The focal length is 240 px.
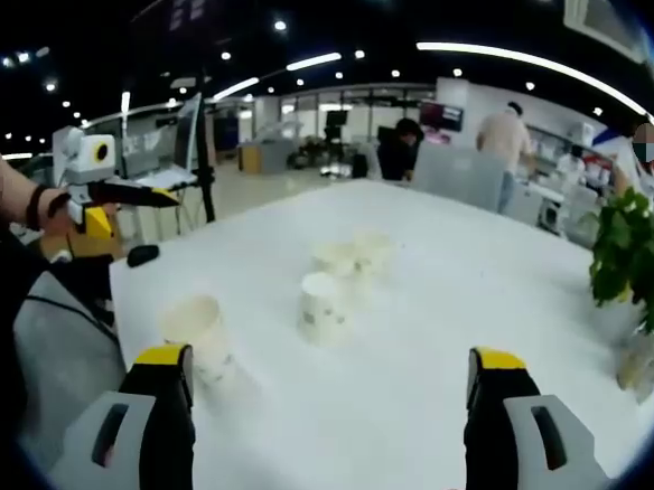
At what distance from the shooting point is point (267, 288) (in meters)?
0.40

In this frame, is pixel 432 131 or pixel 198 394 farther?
pixel 432 131

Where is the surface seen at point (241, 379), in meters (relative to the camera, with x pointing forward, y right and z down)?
(0.239, -0.103, 0.161)

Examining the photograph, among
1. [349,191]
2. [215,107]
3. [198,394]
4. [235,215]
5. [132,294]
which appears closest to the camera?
[198,394]

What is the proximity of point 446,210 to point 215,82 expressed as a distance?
6112mm

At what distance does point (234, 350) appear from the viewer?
10.90 inches

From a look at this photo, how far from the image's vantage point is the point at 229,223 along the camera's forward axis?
2.199 feet

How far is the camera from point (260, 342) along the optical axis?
0.29m

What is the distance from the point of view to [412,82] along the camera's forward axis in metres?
4.28

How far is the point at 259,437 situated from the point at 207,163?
796 mm

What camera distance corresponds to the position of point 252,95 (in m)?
5.11

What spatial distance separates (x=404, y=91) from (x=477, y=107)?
1768mm

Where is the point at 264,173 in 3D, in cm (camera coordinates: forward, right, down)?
(509.5, -140.4, -160.9)

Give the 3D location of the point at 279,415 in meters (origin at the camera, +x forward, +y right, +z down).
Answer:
(0.201, -0.051, 0.181)

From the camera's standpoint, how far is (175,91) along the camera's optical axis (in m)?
3.88

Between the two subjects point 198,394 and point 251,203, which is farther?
point 251,203

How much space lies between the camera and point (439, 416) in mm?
190

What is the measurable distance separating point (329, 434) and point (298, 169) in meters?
5.72

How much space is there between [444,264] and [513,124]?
2076 mm

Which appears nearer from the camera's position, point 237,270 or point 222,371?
point 222,371

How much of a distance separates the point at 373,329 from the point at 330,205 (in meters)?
0.57

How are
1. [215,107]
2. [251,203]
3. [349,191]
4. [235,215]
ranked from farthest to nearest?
1. [215,107]
2. [251,203]
3. [349,191]
4. [235,215]

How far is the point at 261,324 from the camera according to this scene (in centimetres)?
32.5
